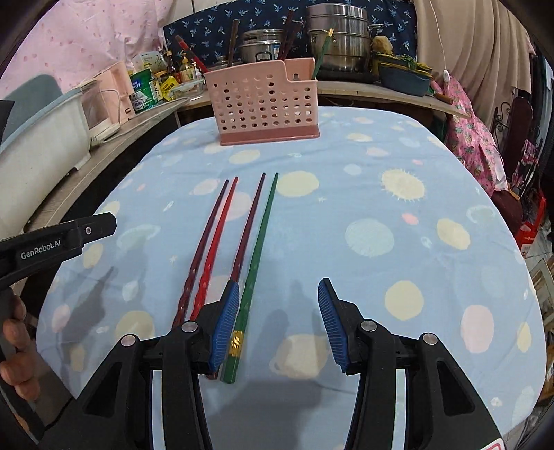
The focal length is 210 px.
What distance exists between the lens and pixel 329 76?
0.665 meters

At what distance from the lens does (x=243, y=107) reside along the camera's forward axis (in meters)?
0.311

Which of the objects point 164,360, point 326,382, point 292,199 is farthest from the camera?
point 292,199

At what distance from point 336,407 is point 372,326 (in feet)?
0.258

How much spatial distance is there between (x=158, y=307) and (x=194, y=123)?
54.8 cm

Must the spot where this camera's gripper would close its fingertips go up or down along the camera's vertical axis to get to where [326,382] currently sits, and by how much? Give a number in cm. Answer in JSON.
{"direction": "down", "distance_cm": 6.1}

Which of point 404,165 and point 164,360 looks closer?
point 164,360

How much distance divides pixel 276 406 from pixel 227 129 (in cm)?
39.4

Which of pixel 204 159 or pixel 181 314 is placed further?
pixel 204 159

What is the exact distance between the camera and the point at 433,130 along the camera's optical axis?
2.200 ft

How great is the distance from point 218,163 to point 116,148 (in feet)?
0.851

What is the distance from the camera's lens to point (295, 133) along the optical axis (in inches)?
13.50

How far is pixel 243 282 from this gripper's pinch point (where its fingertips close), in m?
0.054

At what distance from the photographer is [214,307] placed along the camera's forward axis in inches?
3.58

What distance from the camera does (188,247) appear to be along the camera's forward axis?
20.6 centimetres

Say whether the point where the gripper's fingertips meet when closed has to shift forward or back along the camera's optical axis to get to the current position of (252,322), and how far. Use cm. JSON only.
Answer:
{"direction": "forward", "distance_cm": 2.0}

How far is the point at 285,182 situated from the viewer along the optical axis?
259mm

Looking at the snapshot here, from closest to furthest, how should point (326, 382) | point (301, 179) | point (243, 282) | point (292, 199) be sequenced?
point (326, 382) < point (243, 282) < point (292, 199) < point (301, 179)

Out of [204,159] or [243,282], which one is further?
[204,159]

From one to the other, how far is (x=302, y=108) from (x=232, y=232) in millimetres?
244

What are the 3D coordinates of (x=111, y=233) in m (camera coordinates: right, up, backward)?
(-0.133, -0.001, -0.133)

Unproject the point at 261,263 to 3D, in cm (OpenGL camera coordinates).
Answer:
(-1.5, -2.7, -18.5)

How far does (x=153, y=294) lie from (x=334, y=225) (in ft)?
0.615

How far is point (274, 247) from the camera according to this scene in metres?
0.195

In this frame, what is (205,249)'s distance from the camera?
202mm

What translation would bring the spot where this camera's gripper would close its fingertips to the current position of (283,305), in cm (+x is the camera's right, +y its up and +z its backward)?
(0.3, -1.9, -2.7)

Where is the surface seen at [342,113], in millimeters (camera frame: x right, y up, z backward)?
(152, 284, -439)
